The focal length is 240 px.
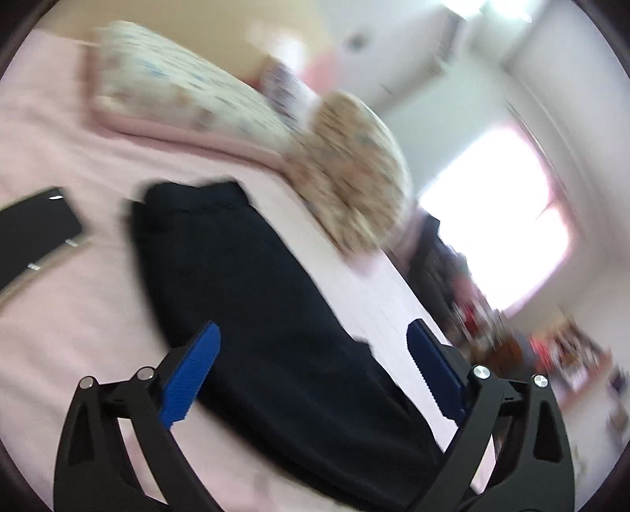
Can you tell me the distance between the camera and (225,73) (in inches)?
20.36

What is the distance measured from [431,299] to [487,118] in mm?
2082

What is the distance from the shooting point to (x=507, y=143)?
68.95 inches

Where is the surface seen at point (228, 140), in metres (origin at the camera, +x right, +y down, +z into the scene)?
(-0.166, -0.228, 0.409)

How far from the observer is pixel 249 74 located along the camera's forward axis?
69.4 cm

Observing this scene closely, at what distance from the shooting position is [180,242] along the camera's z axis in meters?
0.185

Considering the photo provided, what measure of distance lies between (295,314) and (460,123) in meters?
2.706

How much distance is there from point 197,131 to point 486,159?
2.644 m

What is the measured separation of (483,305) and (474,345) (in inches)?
23.72

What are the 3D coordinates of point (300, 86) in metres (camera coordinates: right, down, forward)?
(-0.058, -0.719, 0.832)

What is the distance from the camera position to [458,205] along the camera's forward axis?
2.071 metres

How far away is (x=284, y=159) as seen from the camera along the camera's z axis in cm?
65.0

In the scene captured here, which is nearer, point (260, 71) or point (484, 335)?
point (260, 71)

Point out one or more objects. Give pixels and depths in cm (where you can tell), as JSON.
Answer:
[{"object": "floral quilt roll", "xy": [354, 177], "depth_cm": 66.1}, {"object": "pink bed", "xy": [59, 315]}, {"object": "bright window", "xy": [500, 221]}, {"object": "flatter floral pillow", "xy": [177, 91], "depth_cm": 24.5}]

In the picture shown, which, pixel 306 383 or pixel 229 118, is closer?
pixel 306 383

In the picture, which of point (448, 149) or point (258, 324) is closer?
point (258, 324)

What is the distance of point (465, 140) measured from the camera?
6.335 feet

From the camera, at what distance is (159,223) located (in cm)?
17.2
